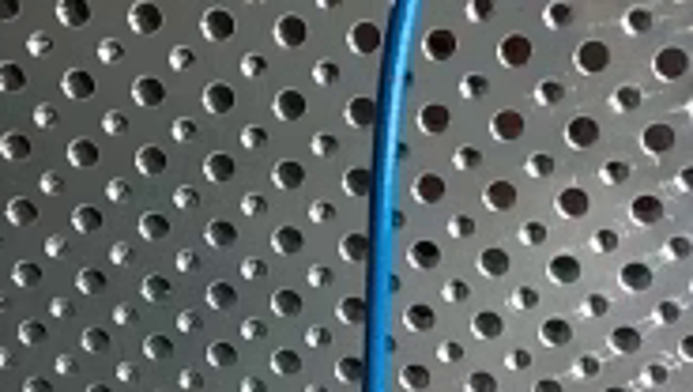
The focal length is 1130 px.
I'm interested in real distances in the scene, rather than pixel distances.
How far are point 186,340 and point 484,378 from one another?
0.302 ft

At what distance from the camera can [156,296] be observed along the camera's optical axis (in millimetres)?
346

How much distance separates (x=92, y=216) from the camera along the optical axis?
0.342 metres

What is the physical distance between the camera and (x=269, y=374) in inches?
13.64

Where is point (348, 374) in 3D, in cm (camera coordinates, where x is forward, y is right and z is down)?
(34.6, 0.0, 5.5)

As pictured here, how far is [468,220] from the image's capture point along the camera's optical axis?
1.059ft

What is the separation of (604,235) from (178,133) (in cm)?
12.4

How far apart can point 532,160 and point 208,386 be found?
0.403 feet

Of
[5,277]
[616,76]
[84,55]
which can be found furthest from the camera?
[5,277]

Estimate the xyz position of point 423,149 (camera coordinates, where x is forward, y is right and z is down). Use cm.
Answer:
(31.5, 2.1, -1.3)

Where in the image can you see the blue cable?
[393,175]

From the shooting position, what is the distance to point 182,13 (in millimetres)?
314

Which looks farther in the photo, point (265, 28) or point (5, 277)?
point (5, 277)

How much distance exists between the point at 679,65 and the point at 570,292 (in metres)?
0.069

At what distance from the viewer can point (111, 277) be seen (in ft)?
1.129

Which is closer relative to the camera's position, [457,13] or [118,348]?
[457,13]

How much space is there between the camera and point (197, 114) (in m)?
0.322

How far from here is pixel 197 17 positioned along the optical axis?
0.313 metres
